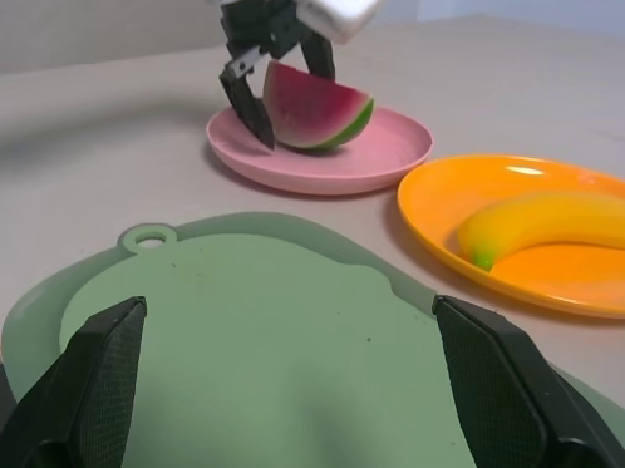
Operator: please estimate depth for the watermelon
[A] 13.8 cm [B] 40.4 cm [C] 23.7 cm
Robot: [B] 40.4 cm
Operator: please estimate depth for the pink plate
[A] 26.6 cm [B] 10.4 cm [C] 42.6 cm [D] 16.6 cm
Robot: [C] 42.6 cm
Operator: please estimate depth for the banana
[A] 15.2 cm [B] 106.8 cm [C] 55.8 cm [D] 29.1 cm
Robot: [D] 29.1 cm
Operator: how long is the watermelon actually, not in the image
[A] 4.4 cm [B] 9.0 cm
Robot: [B] 9.0 cm
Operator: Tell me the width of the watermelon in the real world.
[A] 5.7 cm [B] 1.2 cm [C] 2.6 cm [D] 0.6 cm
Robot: [A] 5.7 cm
